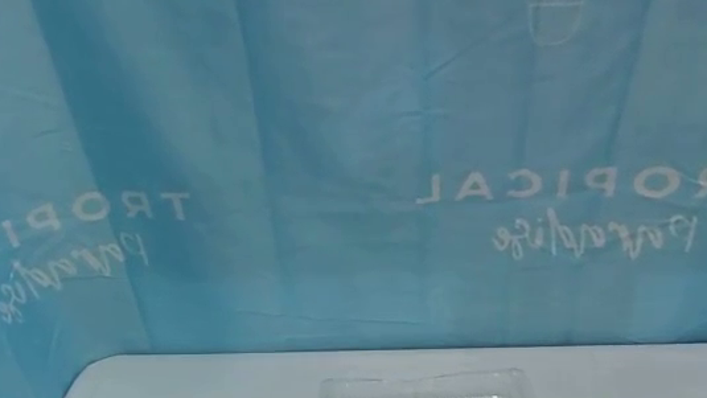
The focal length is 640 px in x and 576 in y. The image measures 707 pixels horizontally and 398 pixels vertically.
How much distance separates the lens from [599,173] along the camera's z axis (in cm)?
70.0

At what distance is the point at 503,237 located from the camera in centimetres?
74.5

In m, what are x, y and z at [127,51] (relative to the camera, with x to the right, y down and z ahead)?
(-0.220, -0.155, 0.648)

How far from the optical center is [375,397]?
68.6 cm

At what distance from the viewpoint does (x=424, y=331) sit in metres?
0.815

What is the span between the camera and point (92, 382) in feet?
2.534

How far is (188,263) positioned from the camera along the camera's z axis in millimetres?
770

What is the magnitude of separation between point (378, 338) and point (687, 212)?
15.38 inches

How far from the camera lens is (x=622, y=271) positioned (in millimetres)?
747

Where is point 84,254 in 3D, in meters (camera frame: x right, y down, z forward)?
(-0.318, 0.073, 0.743)

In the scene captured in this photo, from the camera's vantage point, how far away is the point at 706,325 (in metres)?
0.764

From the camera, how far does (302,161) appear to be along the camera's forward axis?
70.9cm

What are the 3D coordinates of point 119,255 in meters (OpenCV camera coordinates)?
(-0.284, 0.077, 0.765)

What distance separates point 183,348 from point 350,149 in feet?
1.247
